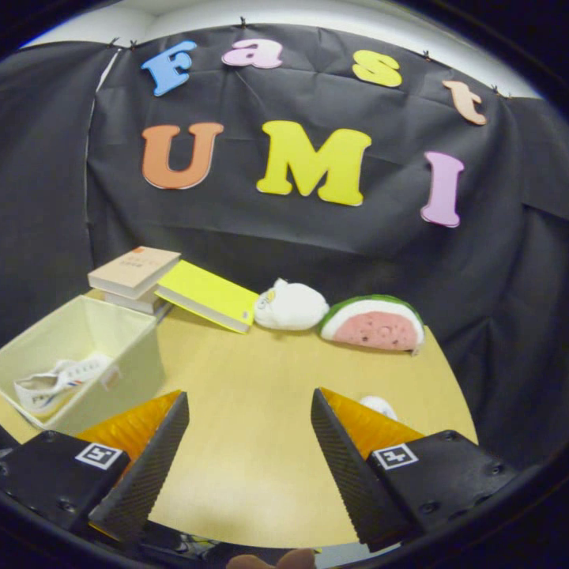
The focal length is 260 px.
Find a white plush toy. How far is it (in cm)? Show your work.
Location: (291, 305)
Endpoints: (257, 299), (324, 315)
Apparent size = √((324 − 257)² + (315 − 299)²) = 69 px
Actual size ≈ 18.5 cm
Depth = focal length × actual size ÷ apparent size = 260 × 18.5 ÷ 69 = 69.7 cm
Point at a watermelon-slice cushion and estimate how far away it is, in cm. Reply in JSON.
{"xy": [374, 322], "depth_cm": 59.5}
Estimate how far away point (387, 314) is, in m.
0.583
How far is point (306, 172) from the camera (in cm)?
74.0
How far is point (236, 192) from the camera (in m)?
0.812
